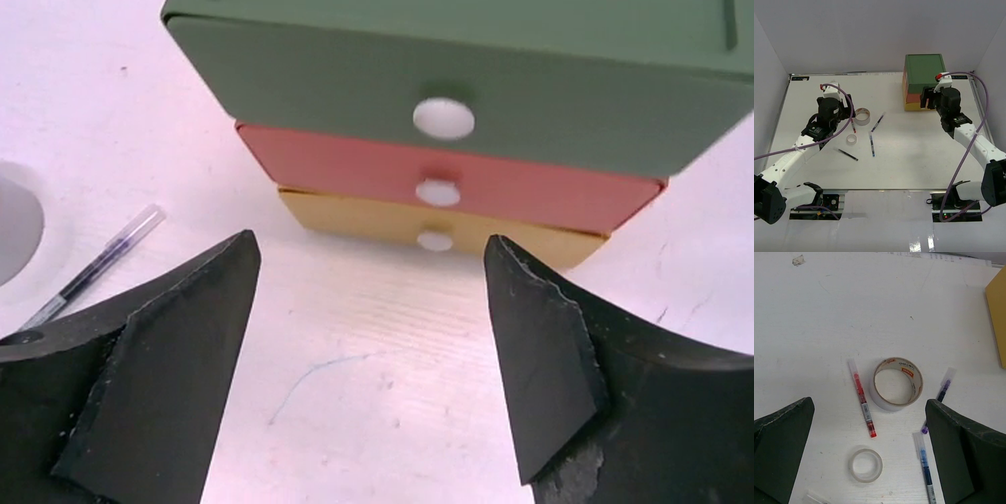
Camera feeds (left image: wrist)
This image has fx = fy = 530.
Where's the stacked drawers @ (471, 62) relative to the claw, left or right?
right
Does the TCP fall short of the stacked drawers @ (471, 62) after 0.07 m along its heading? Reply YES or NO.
NO
